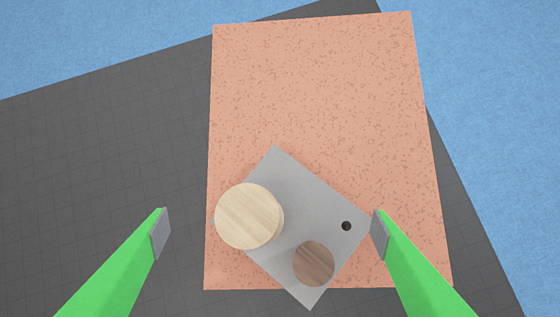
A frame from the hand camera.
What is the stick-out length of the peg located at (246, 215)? around 61 mm
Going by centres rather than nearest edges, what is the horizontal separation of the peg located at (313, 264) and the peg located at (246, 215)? around 61 mm
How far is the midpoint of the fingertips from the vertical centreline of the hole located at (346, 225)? around 54 mm
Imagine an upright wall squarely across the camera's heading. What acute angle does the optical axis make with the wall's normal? around 75 deg
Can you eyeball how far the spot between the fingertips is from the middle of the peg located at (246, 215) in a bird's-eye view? around 30 mm
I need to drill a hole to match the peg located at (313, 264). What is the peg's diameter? around 30 mm
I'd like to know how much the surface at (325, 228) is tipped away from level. around 0 deg
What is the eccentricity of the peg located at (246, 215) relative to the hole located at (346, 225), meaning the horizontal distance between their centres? around 83 mm
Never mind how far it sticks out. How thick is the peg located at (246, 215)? around 50 mm
